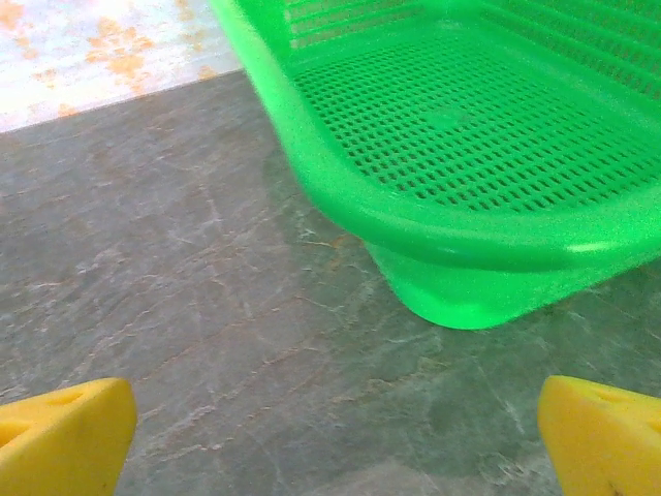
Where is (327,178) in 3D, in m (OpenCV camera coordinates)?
(-0.002, -0.019, 0.115)

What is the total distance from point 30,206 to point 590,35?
0.410 metres

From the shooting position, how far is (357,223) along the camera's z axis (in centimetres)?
10.8

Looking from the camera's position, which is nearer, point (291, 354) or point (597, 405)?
point (597, 405)

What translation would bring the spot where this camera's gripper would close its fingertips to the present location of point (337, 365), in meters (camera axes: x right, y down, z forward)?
(0.001, 0.017, 0.081)

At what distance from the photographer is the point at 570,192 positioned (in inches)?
8.77

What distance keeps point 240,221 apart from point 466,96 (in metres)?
0.191

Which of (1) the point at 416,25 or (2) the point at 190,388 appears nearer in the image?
(2) the point at 190,388

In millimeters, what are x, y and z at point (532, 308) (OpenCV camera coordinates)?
(82, 26, 166)

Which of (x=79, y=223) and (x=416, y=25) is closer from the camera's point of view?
(x=79, y=223)

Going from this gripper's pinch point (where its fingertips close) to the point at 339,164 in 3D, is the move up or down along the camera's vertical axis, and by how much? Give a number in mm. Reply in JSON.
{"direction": "up", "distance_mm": 59}

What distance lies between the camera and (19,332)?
0.209 m

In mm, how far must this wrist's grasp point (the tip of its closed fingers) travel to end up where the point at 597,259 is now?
69

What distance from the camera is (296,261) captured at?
21.7 cm

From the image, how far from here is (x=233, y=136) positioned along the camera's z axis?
0.312 m

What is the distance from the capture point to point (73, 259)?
0.791 feet

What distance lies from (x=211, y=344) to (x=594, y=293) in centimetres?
17.7

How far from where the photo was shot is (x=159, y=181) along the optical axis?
284mm

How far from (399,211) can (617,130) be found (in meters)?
0.224

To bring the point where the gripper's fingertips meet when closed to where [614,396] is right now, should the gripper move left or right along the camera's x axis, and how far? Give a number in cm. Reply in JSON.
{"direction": "right", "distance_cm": 5.5}

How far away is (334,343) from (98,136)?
0.292 metres

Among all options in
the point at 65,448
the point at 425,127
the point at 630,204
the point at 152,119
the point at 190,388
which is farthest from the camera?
the point at 152,119

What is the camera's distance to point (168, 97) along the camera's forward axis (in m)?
0.375

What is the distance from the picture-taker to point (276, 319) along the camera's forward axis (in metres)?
0.194

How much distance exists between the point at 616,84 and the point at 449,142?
0.116m

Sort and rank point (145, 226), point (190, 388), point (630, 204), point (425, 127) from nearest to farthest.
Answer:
point (630, 204) → point (190, 388) → point (145, 226) → point (425, 127)

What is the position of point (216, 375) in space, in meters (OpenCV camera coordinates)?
(-0.052, 0.058, 0.178)
